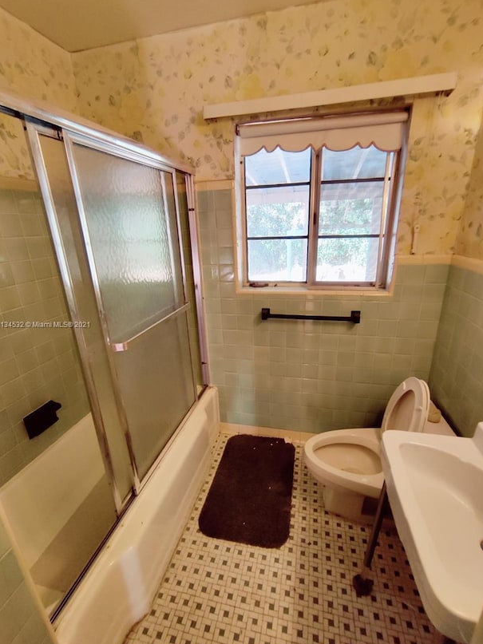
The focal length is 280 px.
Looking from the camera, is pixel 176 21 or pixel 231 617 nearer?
pixel 231 617

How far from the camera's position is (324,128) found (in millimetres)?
1429

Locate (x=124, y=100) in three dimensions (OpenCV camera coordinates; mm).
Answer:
(-639, -1205, 1566)

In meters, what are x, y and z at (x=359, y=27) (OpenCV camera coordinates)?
(0.52, -1.29, 1.26)

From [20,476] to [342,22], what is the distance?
8.37 ft

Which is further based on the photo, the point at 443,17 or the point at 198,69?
the point at 198,69

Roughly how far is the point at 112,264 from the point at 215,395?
3.92 feet

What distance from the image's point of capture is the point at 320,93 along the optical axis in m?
1.32

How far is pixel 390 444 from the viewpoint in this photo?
0.93 meters

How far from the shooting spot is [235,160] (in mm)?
1553

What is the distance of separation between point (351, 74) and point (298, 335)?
1294mm

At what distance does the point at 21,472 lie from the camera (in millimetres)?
1368

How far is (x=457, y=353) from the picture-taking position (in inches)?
52.2

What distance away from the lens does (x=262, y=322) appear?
1.77 metres

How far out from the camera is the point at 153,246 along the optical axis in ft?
4.51

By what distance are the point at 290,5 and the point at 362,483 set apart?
2.15 m

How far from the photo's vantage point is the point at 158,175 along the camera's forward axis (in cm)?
139

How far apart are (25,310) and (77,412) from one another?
68 centimetres

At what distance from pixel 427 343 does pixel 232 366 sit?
115 cm

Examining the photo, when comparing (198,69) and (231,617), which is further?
(198,69)

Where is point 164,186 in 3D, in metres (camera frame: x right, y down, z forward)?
(-0.39, -0.68, 1.42)
